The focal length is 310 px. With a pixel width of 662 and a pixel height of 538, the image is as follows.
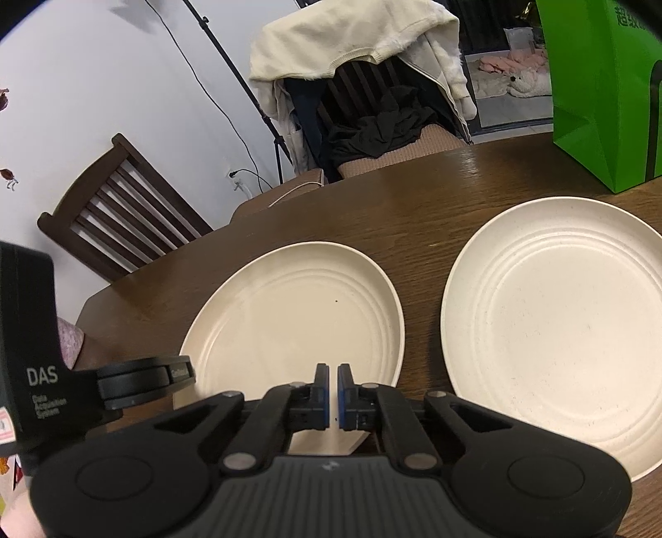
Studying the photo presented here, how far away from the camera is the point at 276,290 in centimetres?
26.8

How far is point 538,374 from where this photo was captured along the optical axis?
0.15 m

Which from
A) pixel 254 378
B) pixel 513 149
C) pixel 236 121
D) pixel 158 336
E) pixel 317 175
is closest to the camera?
pixel 254 378

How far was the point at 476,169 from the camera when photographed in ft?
0.88

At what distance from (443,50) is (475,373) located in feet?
3.26

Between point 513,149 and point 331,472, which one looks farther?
point 513,149

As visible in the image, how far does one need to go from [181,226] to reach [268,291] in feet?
2.63

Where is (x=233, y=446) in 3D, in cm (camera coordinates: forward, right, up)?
(6.1, -2.2, -3.3)

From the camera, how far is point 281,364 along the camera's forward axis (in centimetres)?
23.0

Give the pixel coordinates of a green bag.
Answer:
[600,91]

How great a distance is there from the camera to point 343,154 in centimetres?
88.0

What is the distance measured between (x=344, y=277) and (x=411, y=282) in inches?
2.05

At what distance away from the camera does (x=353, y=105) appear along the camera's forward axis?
87.1cm

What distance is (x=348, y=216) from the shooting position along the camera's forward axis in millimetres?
304

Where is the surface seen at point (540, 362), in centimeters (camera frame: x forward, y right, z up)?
(15.0, 12.4, -3.8)

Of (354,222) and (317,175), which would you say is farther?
(317,175)

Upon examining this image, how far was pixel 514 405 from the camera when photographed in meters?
0.14

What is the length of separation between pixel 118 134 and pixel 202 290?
795 millimetres
